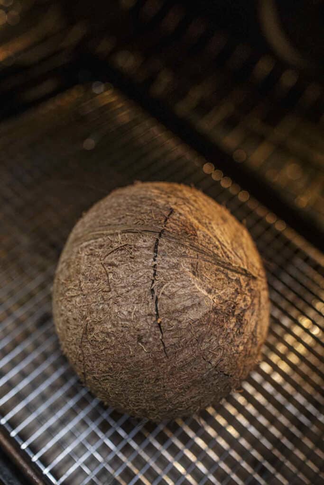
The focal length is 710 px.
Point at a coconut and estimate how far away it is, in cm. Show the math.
Position in the image: (160, 300)
Edges: (146, 184), (175, 417)
Size in the image = √((175 − 146)² + (417 − 184)²) = 235 px
Physical size ≈ 11.5 cm
Distance = focal length × physical size ÷ size in the image = 710 × 11.5 ÷ 235 = 34.7 cm
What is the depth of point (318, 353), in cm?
44.1
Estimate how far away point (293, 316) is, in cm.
45.3
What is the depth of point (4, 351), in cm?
43.2
